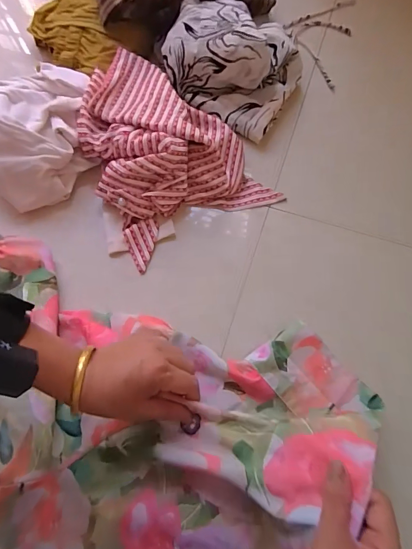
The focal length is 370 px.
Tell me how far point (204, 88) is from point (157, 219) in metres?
0.194

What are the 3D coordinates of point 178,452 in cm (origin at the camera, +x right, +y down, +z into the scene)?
(-2.5, 16.3, 33.5)

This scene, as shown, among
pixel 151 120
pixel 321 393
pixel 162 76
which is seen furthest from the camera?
pixel 162 76

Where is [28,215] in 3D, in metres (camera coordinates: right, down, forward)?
(-0.229, -0.076, 0.471)

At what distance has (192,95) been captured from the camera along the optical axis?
1.629 ft

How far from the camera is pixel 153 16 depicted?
0.495 meters

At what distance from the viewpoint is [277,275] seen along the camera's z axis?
446mm

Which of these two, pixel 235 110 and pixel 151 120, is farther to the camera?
pixel 235 110

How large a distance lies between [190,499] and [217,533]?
0.038 m

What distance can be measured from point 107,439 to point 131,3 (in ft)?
1.738

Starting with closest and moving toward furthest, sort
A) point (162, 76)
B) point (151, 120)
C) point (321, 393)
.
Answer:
point (321, 393)
point (151, 120)
point (162, 76)

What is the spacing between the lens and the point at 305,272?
0.457 metres

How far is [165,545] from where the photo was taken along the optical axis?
1.124 ft

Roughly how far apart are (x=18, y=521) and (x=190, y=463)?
7.22 inches

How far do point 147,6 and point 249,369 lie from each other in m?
0.479

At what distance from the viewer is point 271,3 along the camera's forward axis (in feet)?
1.811

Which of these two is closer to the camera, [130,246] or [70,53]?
[130,246]

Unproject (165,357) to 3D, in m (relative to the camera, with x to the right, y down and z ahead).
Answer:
(-0.035, 0.072, 0.320)

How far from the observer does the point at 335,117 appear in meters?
0.543

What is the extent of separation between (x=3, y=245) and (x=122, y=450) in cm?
26.2

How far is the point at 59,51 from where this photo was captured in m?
0.527

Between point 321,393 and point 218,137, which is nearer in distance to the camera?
point 321,393

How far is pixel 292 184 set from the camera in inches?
18.93
